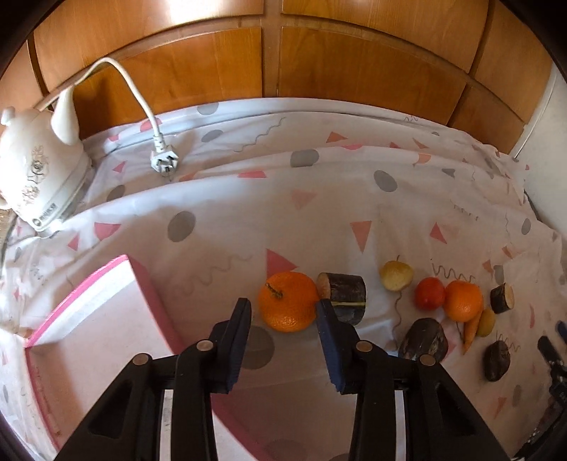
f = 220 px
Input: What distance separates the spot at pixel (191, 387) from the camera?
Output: 2.0 inches.
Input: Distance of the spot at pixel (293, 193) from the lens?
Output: 8.0 inches.
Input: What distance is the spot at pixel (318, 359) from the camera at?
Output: 5.3 inches.
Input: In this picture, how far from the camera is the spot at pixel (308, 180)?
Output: 8.2 inches.
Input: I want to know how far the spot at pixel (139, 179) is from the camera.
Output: 8.4 inches.
